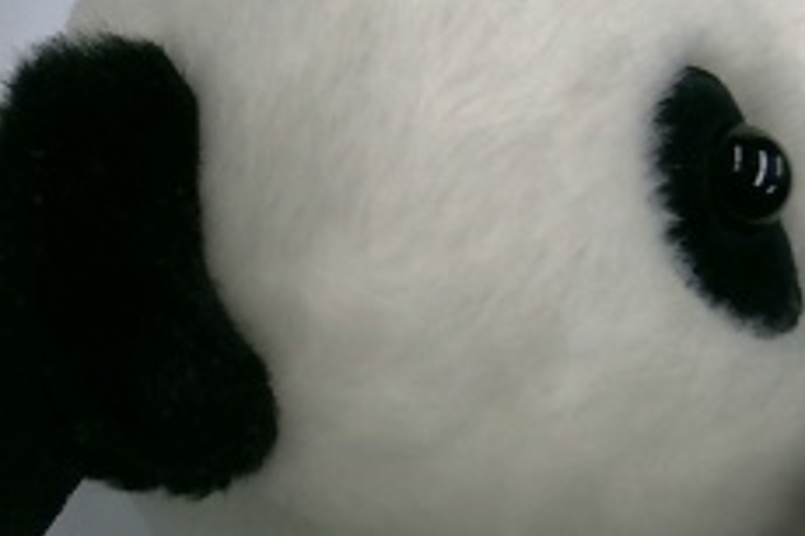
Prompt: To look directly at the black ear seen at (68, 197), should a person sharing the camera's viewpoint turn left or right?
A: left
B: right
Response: A

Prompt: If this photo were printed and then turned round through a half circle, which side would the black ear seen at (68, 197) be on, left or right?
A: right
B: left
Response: A

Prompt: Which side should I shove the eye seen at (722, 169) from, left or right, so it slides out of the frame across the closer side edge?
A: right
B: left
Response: B

